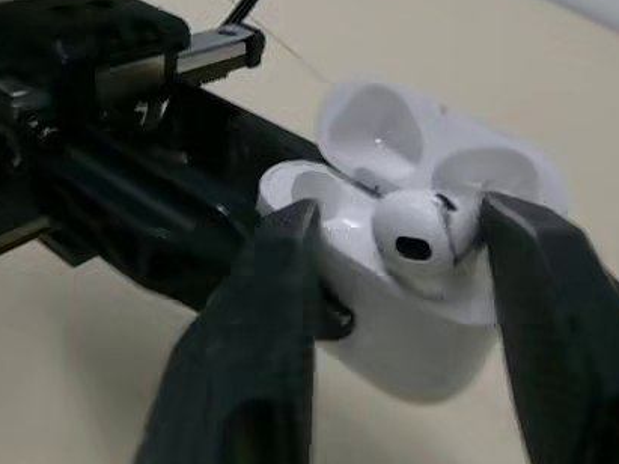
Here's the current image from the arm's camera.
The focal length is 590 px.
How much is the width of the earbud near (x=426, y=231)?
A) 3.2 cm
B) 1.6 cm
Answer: B) 1.6 cm
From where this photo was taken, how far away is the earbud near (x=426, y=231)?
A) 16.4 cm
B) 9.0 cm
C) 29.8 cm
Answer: B) 9.0 cm
